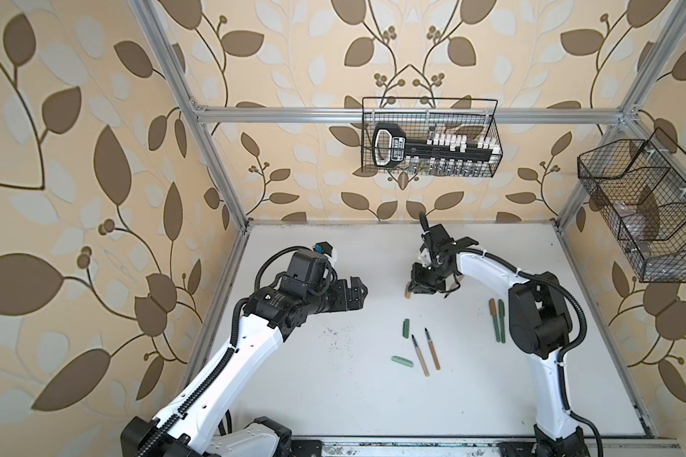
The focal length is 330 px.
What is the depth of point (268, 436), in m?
0.63
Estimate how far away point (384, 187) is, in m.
1.17
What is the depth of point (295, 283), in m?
0.58
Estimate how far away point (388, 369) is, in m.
0.89
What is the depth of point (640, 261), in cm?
64.5
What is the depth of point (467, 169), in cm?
90.0
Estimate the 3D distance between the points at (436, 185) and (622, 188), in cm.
52.3
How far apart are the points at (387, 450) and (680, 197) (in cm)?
86.0
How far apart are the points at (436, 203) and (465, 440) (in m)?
0.76
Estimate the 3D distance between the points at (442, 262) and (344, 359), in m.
0.39
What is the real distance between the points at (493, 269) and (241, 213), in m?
0.96
